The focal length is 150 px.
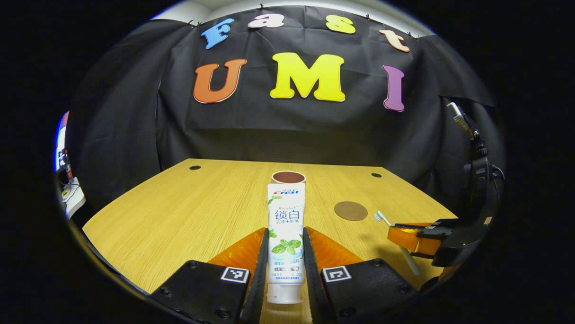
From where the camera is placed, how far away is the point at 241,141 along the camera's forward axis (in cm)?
67.5

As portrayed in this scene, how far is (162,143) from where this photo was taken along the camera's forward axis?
61.5 centimetres

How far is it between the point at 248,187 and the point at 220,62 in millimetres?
740

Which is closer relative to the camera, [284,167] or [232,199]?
[232,199]

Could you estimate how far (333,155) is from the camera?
2.259 ft

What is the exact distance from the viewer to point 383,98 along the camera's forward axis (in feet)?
1.90

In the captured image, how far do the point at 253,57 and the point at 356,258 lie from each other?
34.21 inches

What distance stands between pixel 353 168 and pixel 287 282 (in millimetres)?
634

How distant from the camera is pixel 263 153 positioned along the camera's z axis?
0.69m

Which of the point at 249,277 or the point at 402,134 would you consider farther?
the point at 402,134

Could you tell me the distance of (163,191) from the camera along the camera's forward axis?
1.141 ft

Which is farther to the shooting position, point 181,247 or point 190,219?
point 190,219

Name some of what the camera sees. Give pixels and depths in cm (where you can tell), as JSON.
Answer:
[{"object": "toothbrush", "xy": [382, 217]}, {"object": "tan cup", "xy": [288, 177], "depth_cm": 33.1}, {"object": "white toothpaste tube", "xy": [285, 231], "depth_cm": 12.0}, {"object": "coaster", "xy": [350, 211], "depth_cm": 33.1}]

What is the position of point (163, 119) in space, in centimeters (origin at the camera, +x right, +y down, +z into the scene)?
(-66.8, -27.6, 58.1)

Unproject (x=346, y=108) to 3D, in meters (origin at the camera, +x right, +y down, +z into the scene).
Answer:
(0.270, -0.280, 0.621)

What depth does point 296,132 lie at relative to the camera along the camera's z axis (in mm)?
658

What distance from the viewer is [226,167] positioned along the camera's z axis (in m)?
0.59

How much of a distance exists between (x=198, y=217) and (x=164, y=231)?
0.09m
